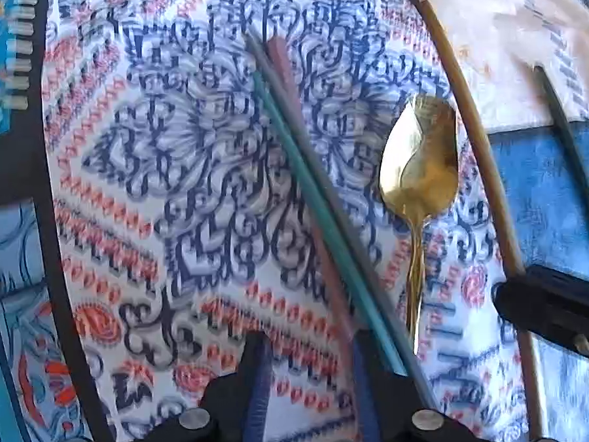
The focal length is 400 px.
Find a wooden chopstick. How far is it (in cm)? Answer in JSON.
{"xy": [466, 105], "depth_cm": 16.1}
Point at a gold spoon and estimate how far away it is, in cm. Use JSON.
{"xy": [418, 162], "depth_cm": 14.1}
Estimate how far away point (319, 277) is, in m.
0.138
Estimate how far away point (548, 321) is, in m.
0.107
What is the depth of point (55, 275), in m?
0.116
